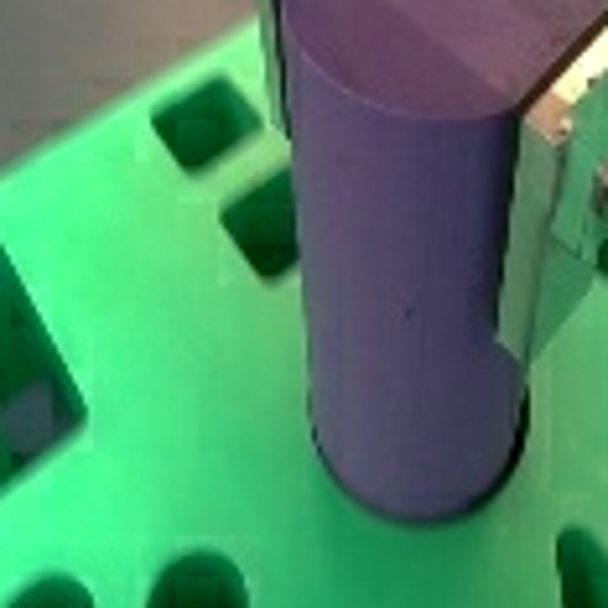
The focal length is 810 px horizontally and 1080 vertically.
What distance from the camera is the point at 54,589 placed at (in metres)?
0.18

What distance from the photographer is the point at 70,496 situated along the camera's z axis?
0.19 metres

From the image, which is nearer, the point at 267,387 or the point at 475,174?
the point at 475,174

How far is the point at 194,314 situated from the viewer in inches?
8.32

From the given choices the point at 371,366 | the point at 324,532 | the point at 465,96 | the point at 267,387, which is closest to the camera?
the point at 465,96

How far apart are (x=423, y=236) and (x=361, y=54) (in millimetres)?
22

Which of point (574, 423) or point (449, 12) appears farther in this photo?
point (574, 423)

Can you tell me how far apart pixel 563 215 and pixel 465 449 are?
0.175 ft

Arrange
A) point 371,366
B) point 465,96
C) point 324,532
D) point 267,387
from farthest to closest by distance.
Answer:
point 267,387
point 324,532
point 371,366
point 465,96

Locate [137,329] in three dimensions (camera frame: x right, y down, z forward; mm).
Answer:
(-42, 5, 210)

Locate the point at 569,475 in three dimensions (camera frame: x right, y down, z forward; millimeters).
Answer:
(61, 29, 180)

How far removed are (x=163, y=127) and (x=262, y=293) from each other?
65 mm

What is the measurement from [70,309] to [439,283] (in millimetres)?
120

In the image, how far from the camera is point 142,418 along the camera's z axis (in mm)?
196

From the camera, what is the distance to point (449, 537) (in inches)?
6.87

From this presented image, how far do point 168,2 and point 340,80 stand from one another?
0.900ft

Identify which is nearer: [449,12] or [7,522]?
[449,12]

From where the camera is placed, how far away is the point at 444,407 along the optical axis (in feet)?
0.48

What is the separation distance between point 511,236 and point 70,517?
0.372ft

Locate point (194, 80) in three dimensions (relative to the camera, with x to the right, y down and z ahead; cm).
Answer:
(-3.3, -5.1, 25.6)

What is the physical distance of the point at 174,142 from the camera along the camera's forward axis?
25.9 centimetres

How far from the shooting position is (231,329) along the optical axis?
0.21 meters

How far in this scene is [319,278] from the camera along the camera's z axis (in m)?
0.14
